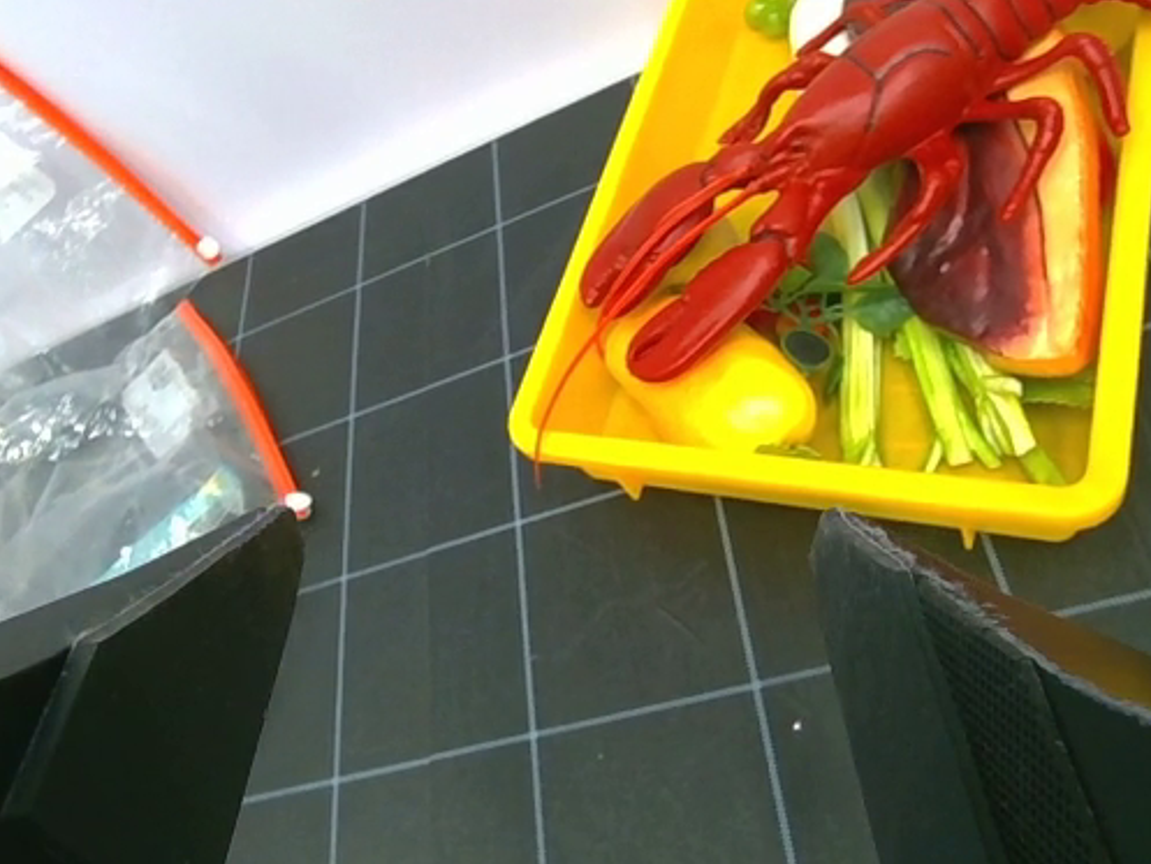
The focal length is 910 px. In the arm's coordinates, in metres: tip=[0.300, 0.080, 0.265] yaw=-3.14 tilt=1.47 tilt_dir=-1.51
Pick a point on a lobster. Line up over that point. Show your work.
Lobster: at (932, 59)
Going straight down, the gripper lands at: (864, 805)
Offset right in the picture ≈ 0.091 m
Offset up in the picture ≈ 0.246 m
Picture right, in the arm's axes = (cos(yaw), sin(yaw)) = (cos(-3.14), sin(-3.14)) = (-1.000, -0.002)
Picture up, in the arm's axes = (-sin(yaw), cos(yaw)) = (0.002, -1.000)
Move = offset right * picture right + offset up * picture up = 0.091 * (-1.000, -0.002) + 0.246 * (0.002, -1.000) = (-0.091, -0.246) m
Target = tip + move = (0.300, 0.080) + (-0.091, -0.246) = (0.209, -0.166) m
Length of the move = sqrt((-0.091)^2 + (-0.246)^2) = 0.262 m
Already lined up (within 0.02 m)? 0.262 >= 0.02, so no
